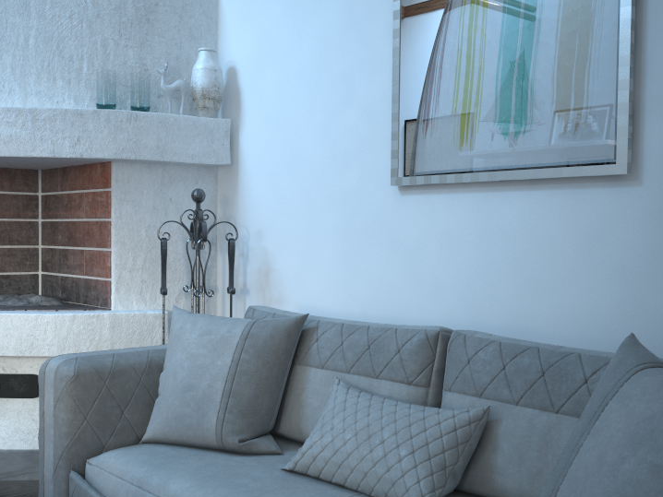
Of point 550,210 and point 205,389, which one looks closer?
point 205,389

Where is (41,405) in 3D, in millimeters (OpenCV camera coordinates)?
(-989, 535, 2726)

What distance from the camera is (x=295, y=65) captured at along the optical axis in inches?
147

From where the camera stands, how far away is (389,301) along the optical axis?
3317 millimetres

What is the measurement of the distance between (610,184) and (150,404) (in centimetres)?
168

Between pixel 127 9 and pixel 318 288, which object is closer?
pixel 318 288

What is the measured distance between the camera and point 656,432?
1.58 meters

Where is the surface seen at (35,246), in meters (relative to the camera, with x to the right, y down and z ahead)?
(-1.62, -0.01, 4.40)

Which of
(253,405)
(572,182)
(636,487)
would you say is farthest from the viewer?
(572,182)

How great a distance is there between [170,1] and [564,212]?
7.47 ft

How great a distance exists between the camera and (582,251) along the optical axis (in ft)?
8.89

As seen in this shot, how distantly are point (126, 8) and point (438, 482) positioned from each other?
283cm

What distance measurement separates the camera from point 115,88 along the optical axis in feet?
12.4

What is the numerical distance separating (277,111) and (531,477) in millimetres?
2283

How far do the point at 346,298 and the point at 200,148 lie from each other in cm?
107

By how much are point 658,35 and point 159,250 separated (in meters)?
2.41

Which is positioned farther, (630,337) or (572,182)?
(572,182)

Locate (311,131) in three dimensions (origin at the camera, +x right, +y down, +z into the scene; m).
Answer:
(-0.09, -0.52, 3.65)

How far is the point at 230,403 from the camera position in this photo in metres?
2.56

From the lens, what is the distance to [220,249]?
13.6 ft

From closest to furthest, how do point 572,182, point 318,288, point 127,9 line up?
point 572,182, point 318,288, point 127,9

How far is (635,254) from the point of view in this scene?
8.47 ft

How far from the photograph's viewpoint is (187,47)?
13.3 ft
